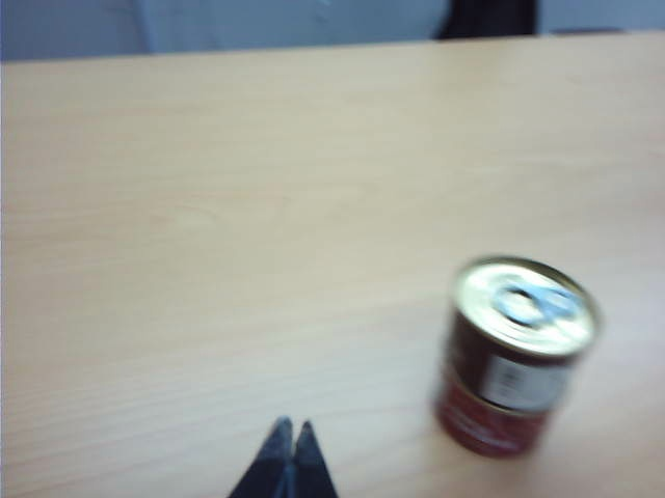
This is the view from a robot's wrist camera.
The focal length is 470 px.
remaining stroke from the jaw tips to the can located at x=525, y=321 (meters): 0.083
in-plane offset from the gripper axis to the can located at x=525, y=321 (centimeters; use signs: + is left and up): (-8.0, -3.4)
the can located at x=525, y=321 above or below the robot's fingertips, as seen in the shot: above
